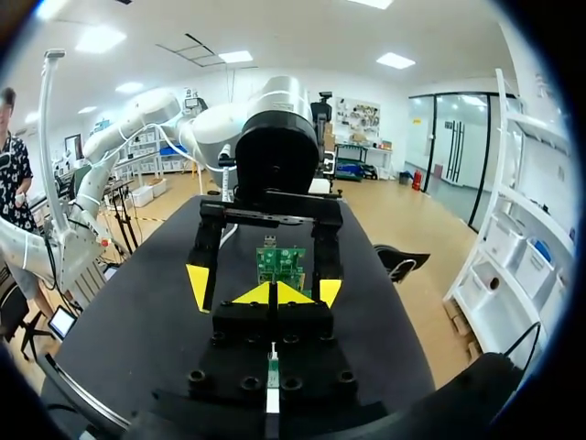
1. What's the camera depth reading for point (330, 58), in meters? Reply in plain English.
Approximately 2.98 meters.
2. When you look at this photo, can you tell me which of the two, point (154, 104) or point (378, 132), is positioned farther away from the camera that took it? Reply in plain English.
The farther one is point (378, 132).
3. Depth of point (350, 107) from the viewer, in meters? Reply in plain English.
I'd say 3.72 meters.
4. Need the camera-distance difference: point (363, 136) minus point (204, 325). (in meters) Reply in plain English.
Point (363, 136) sits 3.66 meters further back.
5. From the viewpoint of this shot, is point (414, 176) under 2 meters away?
no
